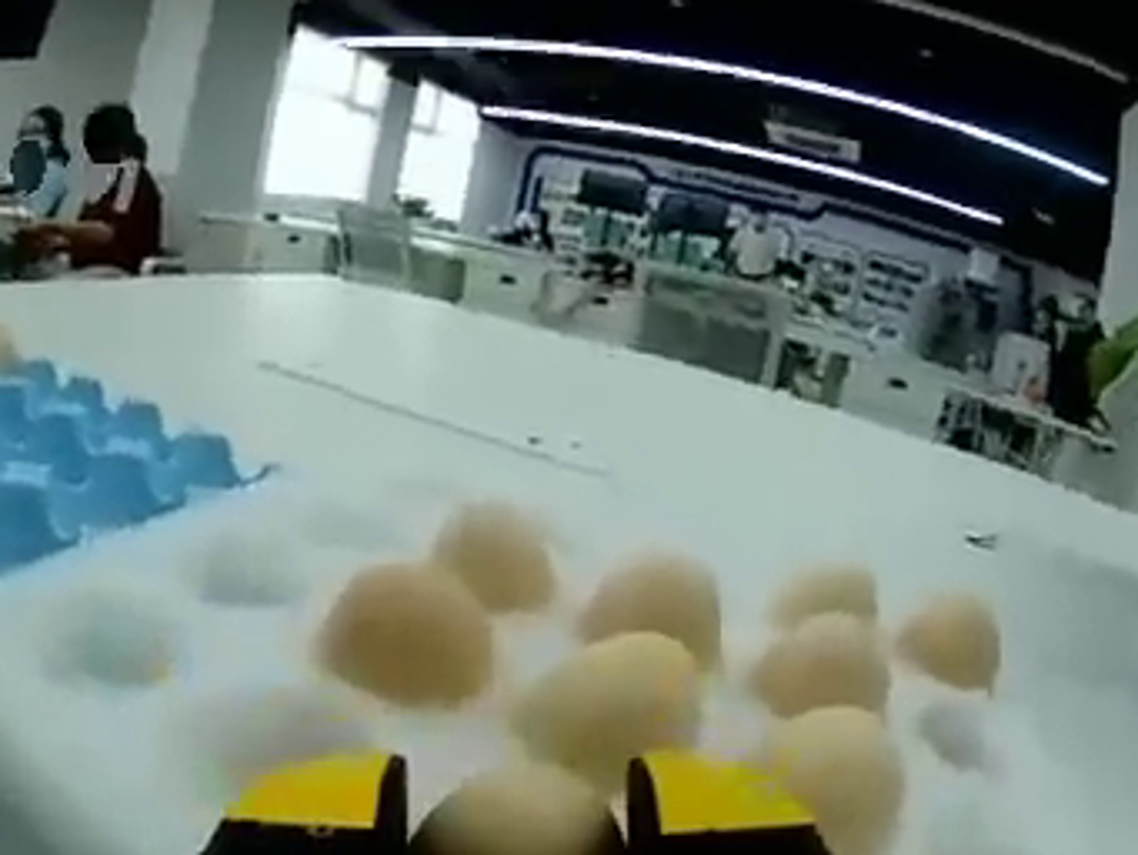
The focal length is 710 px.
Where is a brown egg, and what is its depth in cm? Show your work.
Pixel: (408, 632)
Edge pixels: (318, 634), (492, 634)
Size in pixels = 492 − 318 = 174 px
Physical size ≈ 4.2 cm
Distance from the camera = focal length × physical size / size in pixels = 710 × 4.2 / 174 = 17.1 cm
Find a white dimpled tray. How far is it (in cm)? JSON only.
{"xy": [131, 676], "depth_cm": 13.2}
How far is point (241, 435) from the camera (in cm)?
39.1
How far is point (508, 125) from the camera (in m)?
5.970
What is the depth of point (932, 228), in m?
5.093
